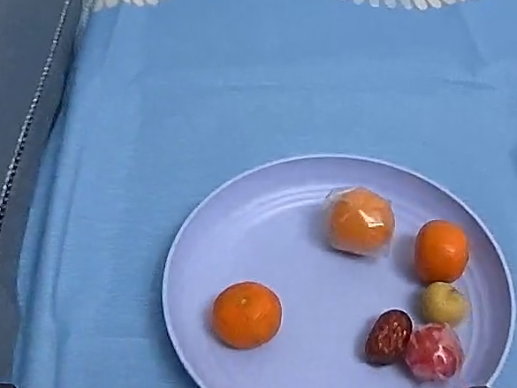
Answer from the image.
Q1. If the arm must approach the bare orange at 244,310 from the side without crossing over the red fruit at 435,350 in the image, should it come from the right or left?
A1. left

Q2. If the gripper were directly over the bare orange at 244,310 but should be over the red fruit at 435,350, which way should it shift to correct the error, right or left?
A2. right

